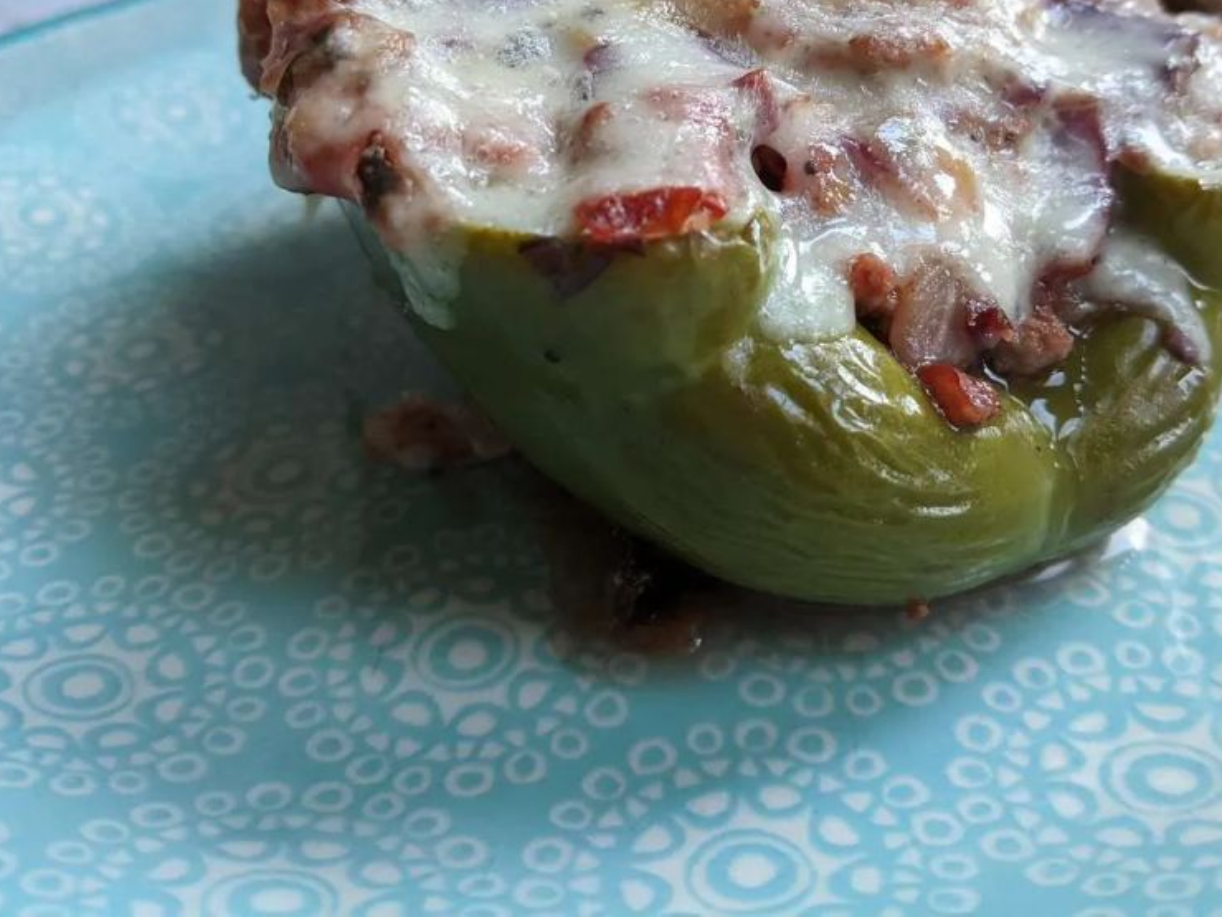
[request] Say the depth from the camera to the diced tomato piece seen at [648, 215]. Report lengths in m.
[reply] 0.209
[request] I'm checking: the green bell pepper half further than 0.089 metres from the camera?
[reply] Yes.
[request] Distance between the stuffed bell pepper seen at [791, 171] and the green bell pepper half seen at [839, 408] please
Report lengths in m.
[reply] 0.022
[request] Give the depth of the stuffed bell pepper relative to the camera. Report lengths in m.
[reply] 0.224
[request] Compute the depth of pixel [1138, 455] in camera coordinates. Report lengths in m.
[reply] 0.235
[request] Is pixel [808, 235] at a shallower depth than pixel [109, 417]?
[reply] Yes.
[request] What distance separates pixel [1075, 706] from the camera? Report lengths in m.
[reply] 0.228
